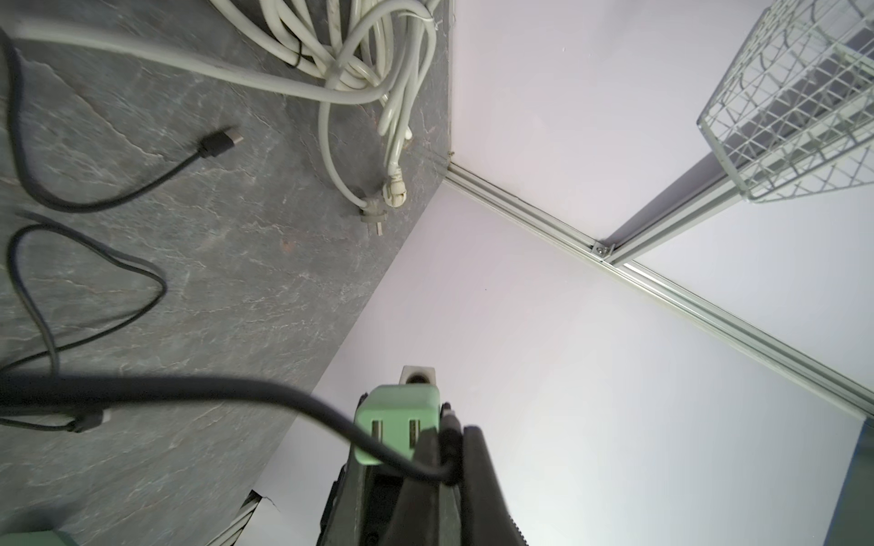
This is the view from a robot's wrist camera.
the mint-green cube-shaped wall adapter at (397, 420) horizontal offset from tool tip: 2 cm to the left
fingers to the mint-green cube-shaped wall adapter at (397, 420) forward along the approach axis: 3 cm
